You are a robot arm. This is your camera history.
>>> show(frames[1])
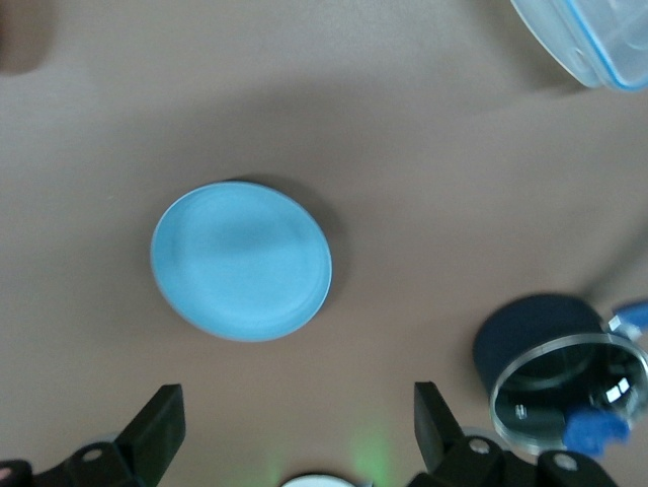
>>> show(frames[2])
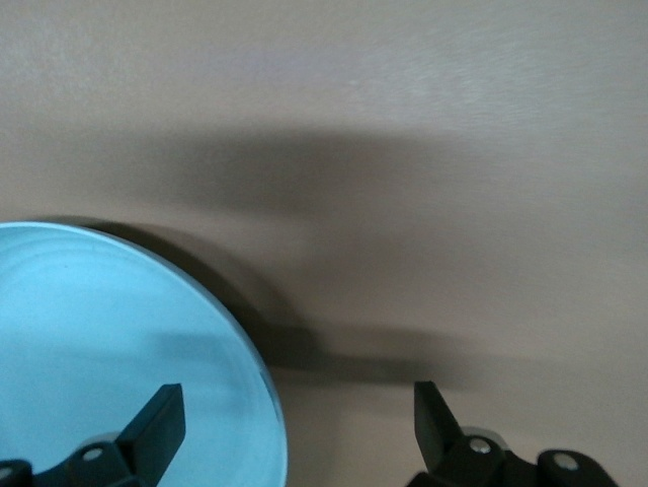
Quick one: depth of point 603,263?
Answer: 157 millimeters
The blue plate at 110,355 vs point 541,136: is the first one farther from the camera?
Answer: yes
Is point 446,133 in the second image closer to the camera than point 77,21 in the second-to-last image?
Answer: yes
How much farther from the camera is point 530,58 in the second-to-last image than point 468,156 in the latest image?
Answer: 199 millimeters
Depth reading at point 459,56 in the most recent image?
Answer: 143 millimeters
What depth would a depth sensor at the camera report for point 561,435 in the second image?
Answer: 180 millimeters
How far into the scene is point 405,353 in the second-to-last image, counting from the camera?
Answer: 508 millimeters
